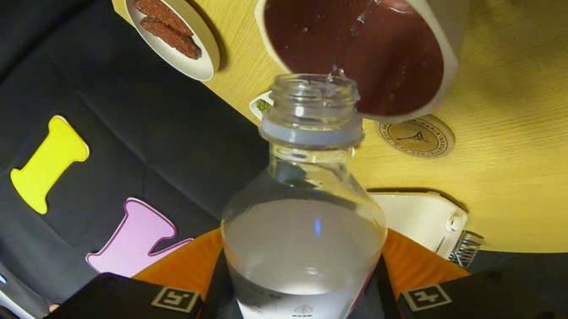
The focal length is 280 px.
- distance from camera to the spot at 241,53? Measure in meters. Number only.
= 0.375
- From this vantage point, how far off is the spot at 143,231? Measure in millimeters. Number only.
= 594
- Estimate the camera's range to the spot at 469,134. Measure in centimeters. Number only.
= 25.7
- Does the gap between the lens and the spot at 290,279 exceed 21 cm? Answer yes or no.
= No
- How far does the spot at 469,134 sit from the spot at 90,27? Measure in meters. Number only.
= 0.951
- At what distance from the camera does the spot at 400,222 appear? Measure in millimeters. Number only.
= 384
